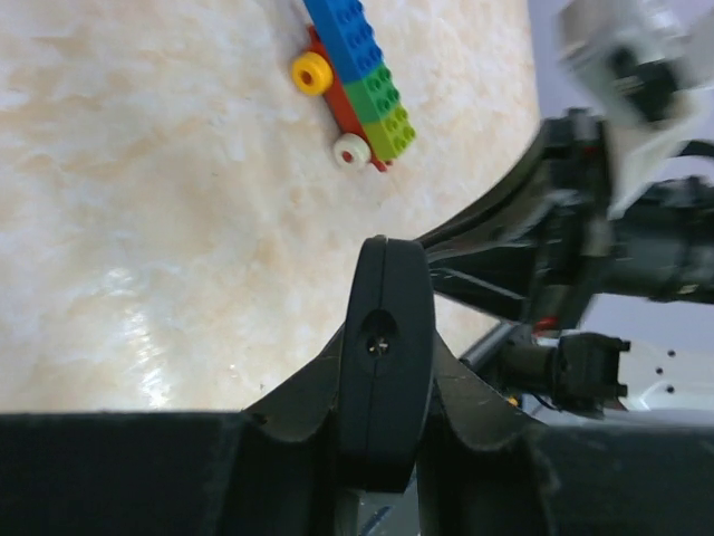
Q1. the depth at the surface at (616, 212)? Use inches.
A1. Somewhere near 7.4 inches.

Q2. I'd like the distance from the camera to the surface at (67, 283). Use inches.
A2. Close to 9.6 inches.

Q3. Length of the straight line joining the surface at (124, 252) and the surface at (536, 239)? Use inches.
A3. Approximately 8.2 inches.

Q4. Which would the camera see as farther away: the surface at (536, 239) or the surface at (396, 304)?
A4. The farther one is the surface at (536, 239).

